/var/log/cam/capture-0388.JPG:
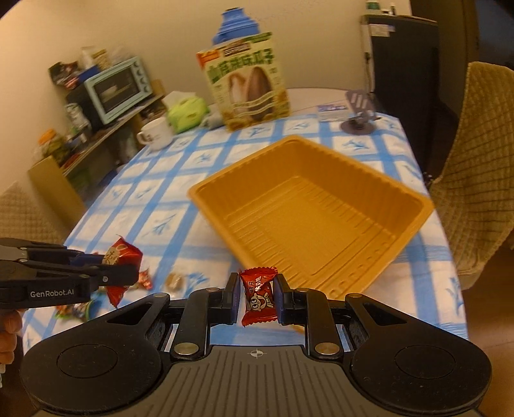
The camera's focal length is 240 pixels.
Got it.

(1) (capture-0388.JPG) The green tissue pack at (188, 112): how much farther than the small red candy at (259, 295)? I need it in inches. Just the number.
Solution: 23.0
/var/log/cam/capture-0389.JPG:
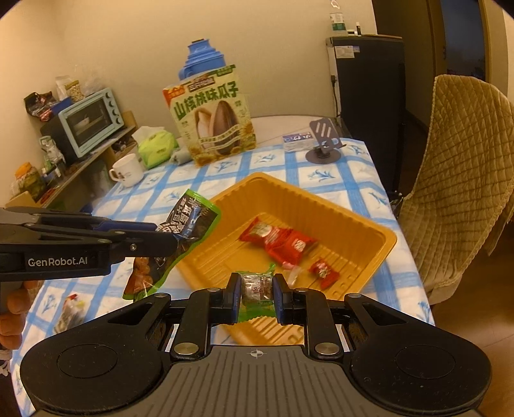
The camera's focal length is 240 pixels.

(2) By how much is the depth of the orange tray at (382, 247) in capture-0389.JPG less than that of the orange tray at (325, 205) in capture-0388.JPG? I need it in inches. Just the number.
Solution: 4.2
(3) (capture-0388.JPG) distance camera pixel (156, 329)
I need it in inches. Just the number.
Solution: 2.8
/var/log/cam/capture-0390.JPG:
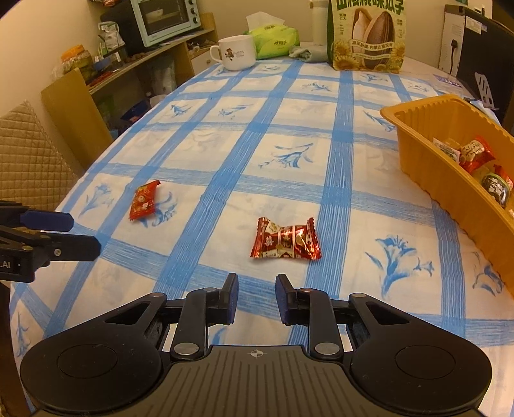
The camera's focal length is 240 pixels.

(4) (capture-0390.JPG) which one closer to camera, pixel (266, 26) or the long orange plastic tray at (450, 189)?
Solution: long orange plastic tray at (450, 189)
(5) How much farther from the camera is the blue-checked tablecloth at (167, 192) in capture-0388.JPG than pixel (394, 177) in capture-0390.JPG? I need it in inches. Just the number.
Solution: 10.4
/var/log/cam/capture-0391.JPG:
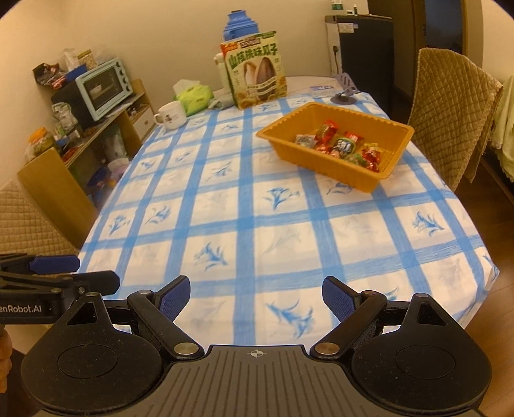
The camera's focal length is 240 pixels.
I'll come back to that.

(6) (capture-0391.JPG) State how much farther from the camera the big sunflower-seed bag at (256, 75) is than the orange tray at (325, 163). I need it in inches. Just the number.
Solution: 10.6
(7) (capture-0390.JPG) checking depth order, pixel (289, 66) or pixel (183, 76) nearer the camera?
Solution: pixel (289, 66)
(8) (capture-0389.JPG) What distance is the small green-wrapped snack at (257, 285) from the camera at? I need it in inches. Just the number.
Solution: 5.0
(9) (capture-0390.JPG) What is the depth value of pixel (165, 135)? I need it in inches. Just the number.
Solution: 13.5
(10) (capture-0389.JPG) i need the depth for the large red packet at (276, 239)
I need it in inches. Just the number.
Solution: 13.7
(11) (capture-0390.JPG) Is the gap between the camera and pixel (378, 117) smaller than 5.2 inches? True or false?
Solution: False.
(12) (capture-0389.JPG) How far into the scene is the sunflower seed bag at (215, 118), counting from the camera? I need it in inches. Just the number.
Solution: 22.7
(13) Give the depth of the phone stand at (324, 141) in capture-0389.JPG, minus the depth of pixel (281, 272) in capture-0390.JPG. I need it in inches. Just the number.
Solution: 12.6
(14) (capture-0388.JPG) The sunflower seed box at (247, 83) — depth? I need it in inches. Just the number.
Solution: 21.2
